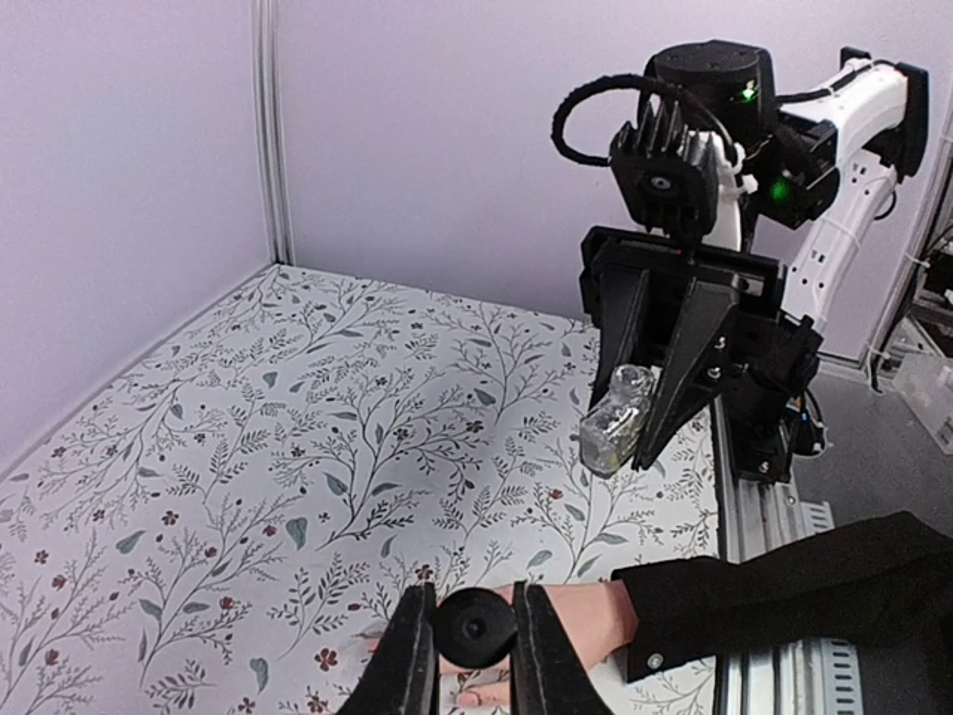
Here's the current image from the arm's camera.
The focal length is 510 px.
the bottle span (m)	0.044
